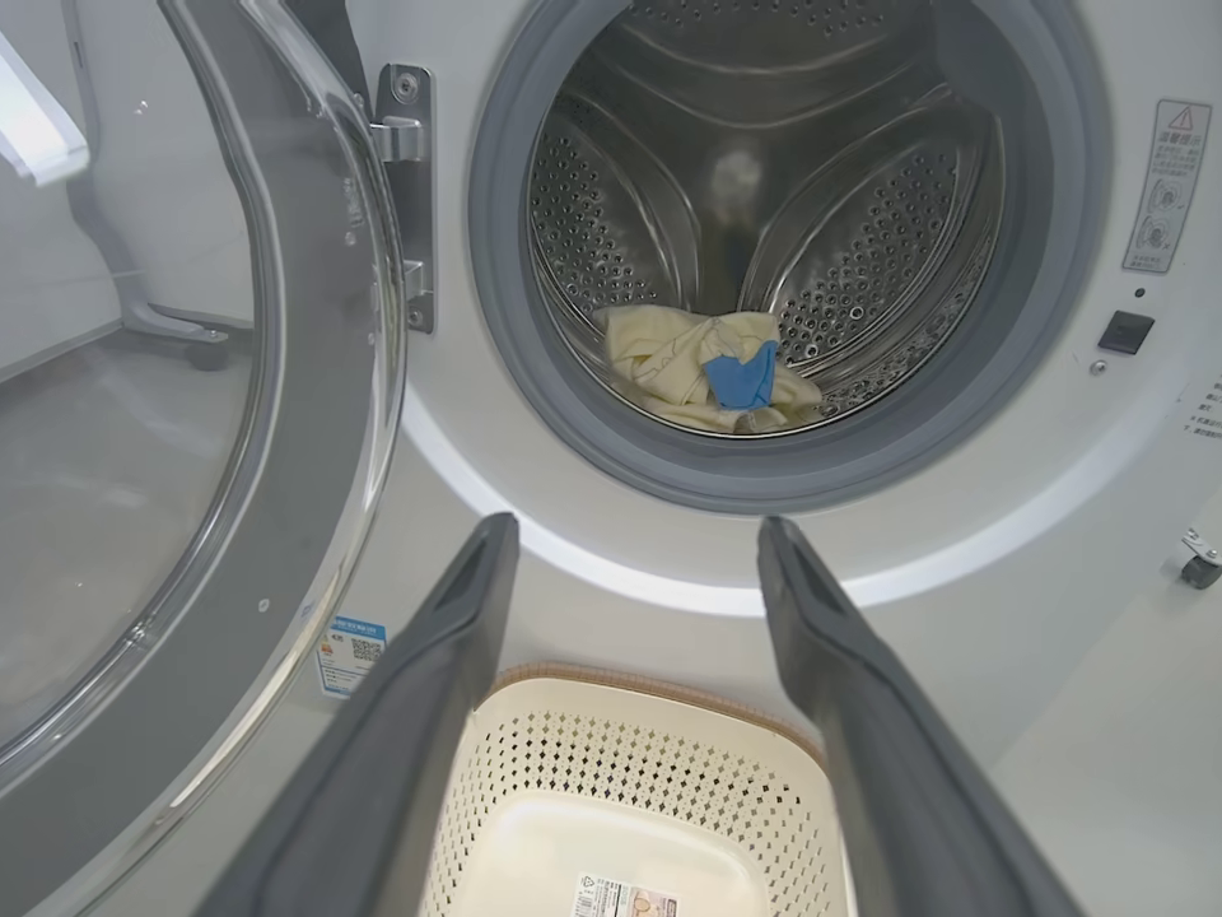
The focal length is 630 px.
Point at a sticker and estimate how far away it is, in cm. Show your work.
Position in the image: (1181, 116)
Edges: (1149, 271), (1186, 102)
Size in the image = sqrt((1186 - 1149)^2 + (271 - 102)^2) = 173 px
True size ≈ 7.8 cm
Depth = focal length * true size / size in the image = 630 * 7.8 / 173 = 28.4 cm
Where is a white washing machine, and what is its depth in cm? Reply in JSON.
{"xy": [237, 243], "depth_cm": 21.9}
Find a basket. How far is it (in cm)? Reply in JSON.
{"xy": [639, 804], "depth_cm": 52.3}
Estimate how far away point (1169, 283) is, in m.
0.311
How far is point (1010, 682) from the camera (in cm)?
44.3
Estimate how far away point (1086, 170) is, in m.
0.289
